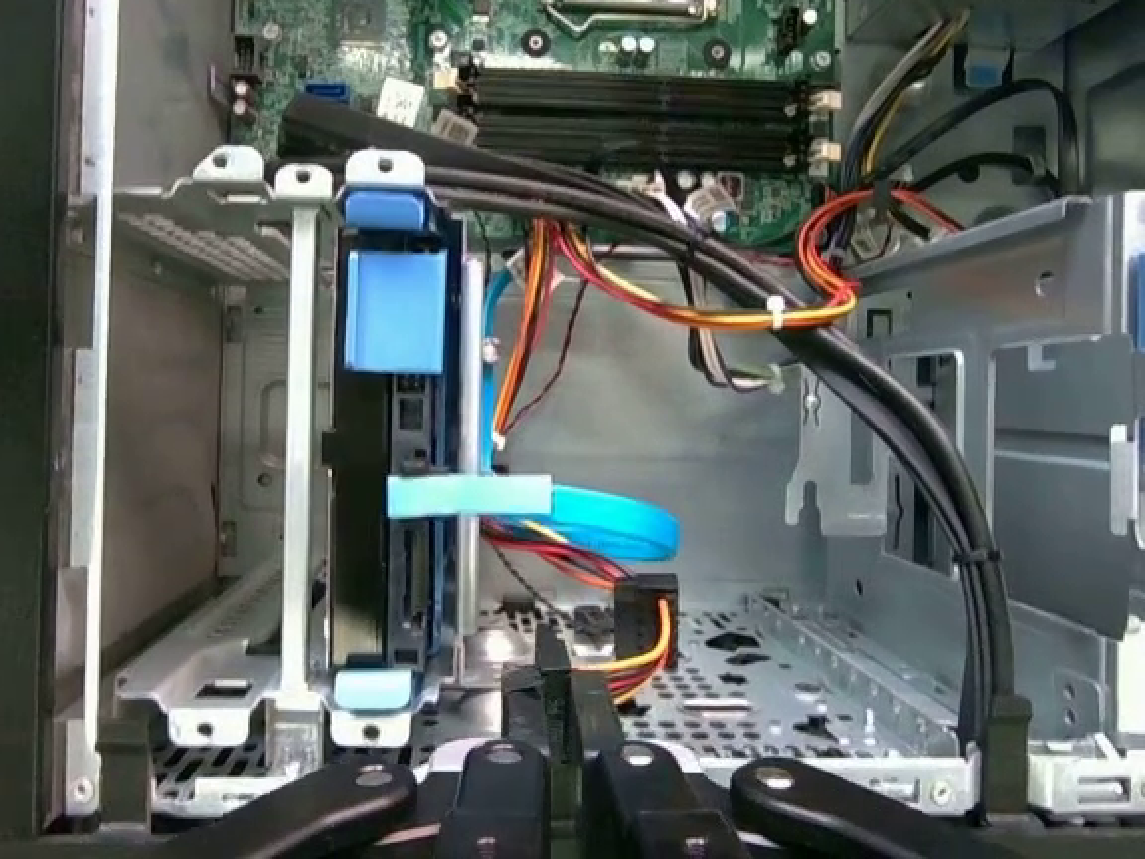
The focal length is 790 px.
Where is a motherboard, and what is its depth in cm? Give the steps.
Pixel: (609, 38)
Edge pixels: (235, 67), (833, 77)
Size in the image = sqrt((833 - 235)**2 + (77 - 67)**2) = 598 px
Physical size ~ 24.2 cm
Distance from the camera = focal length * physical size / size in the image = 790 * 24.2 / 598 = 32.0 cm
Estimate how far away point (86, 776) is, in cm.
15.8
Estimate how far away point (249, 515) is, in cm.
32.0
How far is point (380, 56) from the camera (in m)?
0.313
